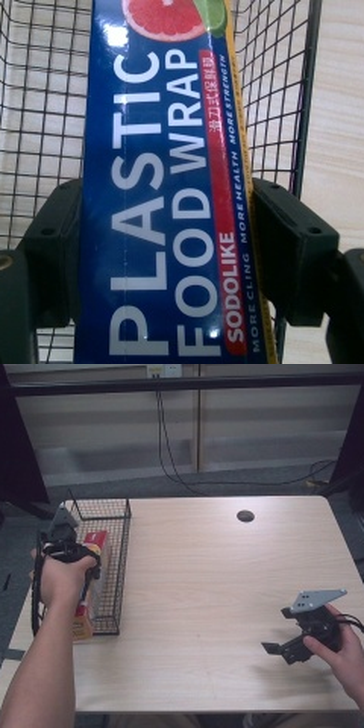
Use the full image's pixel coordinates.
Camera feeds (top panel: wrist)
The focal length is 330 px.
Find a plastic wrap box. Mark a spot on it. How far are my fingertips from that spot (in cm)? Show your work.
Where the fingertips would meet: pixel (163, 203), depth ≈ 11.4 cm
Plastic wrap box: pixel (166, 188), depth ≈ 8.1 cm
Forward = object depth − fingertip depth = 8.1 − 11.4 = -3.3 cm
Right of the fingertips ≈ -0.2 cm
Down from the fingertips ≈ -0.6 cm
Straight-line distance = √(forward² + right² + down²) = √((-3.3)² + (-0.2)² + (-0.6)²) = 3.4 cm
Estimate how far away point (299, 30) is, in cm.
21.8
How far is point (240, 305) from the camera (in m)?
0.074
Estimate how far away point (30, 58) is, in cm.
20.2
